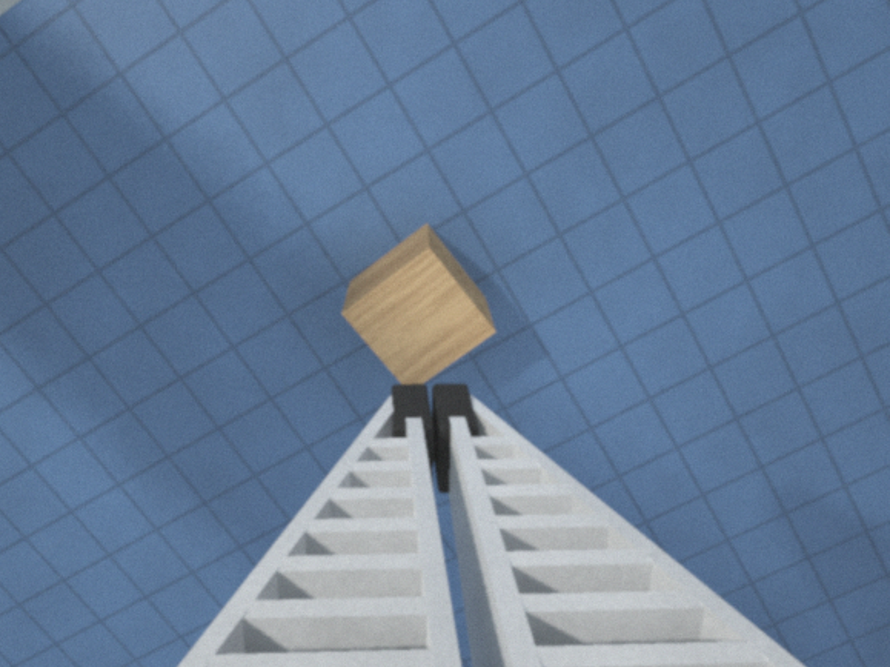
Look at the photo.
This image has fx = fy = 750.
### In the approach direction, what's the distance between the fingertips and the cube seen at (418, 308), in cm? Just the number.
17.0

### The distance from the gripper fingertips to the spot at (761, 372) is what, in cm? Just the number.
29.2

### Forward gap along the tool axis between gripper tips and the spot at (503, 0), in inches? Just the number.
8.6

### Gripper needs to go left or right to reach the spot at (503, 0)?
right

